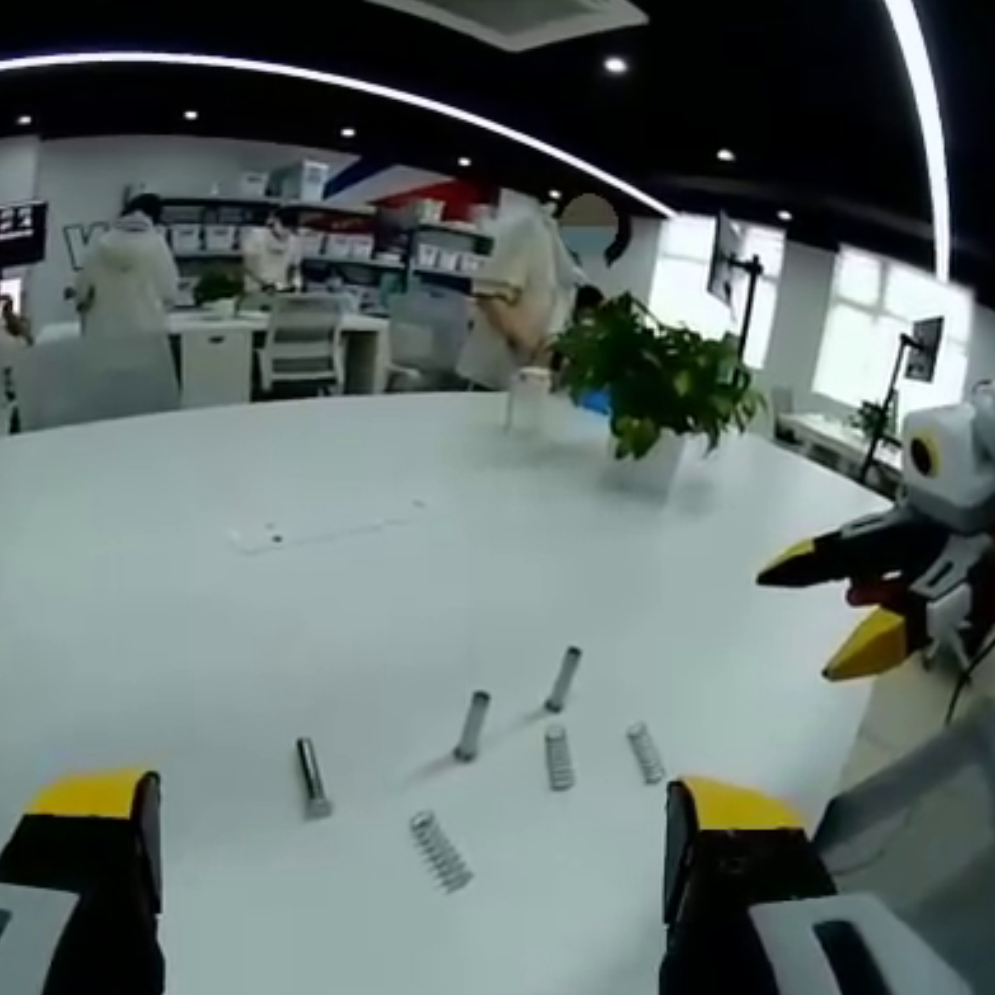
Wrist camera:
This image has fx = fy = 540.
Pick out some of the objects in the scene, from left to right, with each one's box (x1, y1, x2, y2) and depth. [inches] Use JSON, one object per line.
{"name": "gray office chair", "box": [15, 331, 181, 433], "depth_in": 42.9}
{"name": "white desk cabinet", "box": [181, 328, 254, 410], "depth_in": 106.4}
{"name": "green potted plant", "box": [193, 267, 244, 316], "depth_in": 123.8}
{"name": "gray office chair", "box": [260, 293, 346, 394], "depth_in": 115.9}
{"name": "metal bolt", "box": [295, 738, 333, 819], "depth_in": 11.7}
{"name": "gray office chair", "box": [387, 288, 468, 392], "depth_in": 102.2}
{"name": "metal spring", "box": [410, 812, 473, 893], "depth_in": 10.7}
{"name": "metal spring", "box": [545, 723, 575, 791], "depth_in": 13.6}
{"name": "green potted plant", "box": [555, 293, 763, 489], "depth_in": 30.8}
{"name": "metal spring", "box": [626, 723, 667, 784], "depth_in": 14.8}
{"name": "green potted plant", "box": [850, 400, 893, 440], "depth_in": 114.0}

